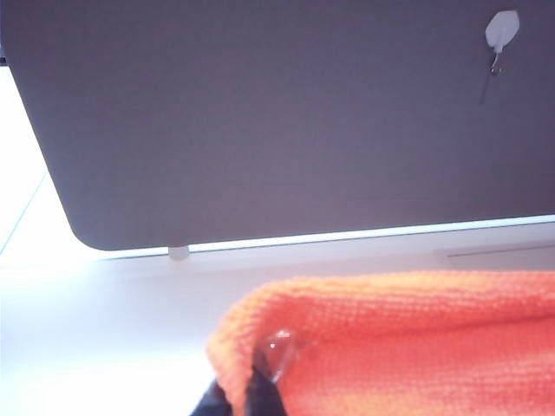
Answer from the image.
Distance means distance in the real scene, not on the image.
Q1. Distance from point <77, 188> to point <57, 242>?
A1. Somewhere around 13.8 centimeters.

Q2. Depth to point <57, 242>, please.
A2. I'd estimate 48.1 centimeters.

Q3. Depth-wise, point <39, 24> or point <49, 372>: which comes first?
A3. Point <39, 24> is closer.

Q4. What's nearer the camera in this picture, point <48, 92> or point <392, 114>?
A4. point <48, 92>

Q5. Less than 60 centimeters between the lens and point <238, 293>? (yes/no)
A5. Yes.

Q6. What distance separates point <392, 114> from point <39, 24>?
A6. It's about 30.5 centimeters.

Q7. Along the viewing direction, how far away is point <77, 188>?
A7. 38.2 centimeters or so.

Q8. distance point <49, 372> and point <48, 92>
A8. Looks like 24.1 centimeters.

